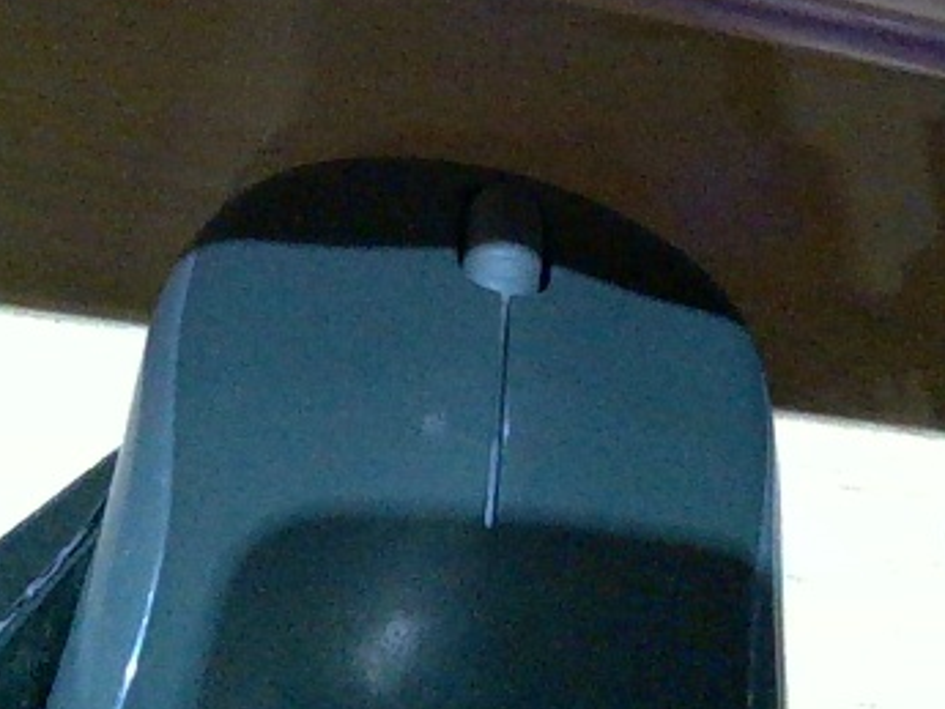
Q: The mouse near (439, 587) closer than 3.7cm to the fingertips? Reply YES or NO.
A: YES
